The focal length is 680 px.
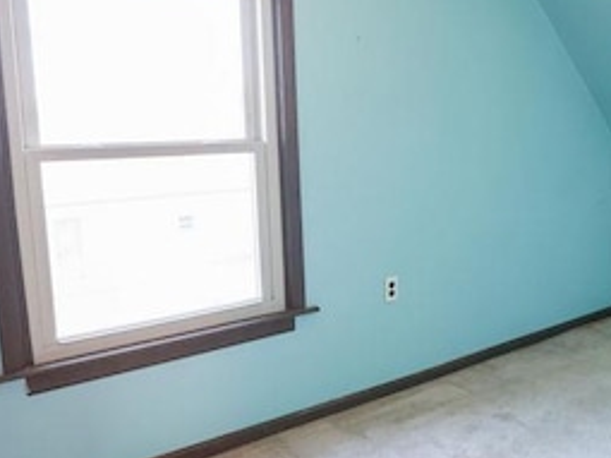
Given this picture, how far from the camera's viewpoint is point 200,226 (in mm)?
2841

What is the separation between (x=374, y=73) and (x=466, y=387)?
5.10ft

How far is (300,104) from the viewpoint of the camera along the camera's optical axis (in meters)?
2.84

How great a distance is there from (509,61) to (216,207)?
5.52 ft

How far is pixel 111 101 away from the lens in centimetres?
259

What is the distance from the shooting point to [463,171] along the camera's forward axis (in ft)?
10.9

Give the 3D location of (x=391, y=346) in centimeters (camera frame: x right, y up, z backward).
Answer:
(43, -56, -323)

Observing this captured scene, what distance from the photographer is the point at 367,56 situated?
296cm

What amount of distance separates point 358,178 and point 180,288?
848mm

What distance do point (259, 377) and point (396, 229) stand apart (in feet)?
2.89

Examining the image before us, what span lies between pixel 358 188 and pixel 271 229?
1.37ft

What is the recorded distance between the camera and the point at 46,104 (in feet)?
8.11

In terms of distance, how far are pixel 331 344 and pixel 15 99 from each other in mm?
1498

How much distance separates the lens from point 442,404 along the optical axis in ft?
10.1

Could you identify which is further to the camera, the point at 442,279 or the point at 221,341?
the point at 442,279

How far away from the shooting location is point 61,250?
2556mm

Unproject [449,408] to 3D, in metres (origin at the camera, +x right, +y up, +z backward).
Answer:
(0.66, -0.82, -3.03)

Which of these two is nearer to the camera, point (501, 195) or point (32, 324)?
point (32, 324)

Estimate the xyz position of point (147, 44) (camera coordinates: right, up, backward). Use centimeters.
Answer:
(-53, 66, -264)

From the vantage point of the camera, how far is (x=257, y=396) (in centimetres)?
290
